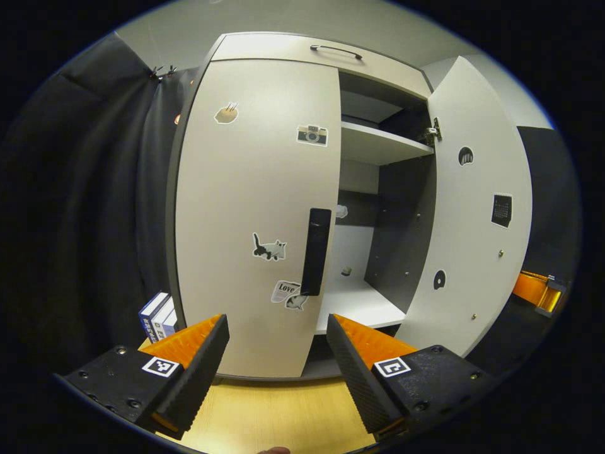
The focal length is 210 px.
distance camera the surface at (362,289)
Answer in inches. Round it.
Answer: 23 inches.
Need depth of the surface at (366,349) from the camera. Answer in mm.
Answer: 90 millimetres.
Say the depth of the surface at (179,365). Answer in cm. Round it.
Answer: 6 centimetres.
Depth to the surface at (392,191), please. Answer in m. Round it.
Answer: 0.53 metres.
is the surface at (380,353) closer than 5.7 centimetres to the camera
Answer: No.
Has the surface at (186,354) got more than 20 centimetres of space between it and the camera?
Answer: No.
